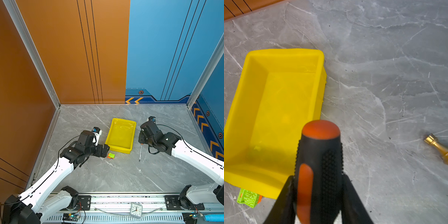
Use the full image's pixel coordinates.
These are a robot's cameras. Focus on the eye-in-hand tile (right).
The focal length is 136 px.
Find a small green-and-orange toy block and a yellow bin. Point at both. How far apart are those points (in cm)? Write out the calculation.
Small green-and-orange toy block: pixel (248, 197), depth ~ 26.6 cm
Yellow bin: pixel (284, 51), depth ~ 27.5 cm
Offset in the image plane ~ 28.2 cm
Depth offset = 27.5 - 26.6 = 0.9 cm
Straight-line distance = sqrt(offset in the image plane**2 + depth offset**2) = sqrt(28.2**2 + 0.9**2) = 28.2 cm
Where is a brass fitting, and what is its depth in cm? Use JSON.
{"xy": [443, 151], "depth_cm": 21.4}
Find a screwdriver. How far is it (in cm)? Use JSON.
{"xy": [319, 155], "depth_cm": 7.2}
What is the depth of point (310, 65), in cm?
29.7
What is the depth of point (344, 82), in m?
0.305
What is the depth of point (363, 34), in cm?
32.2
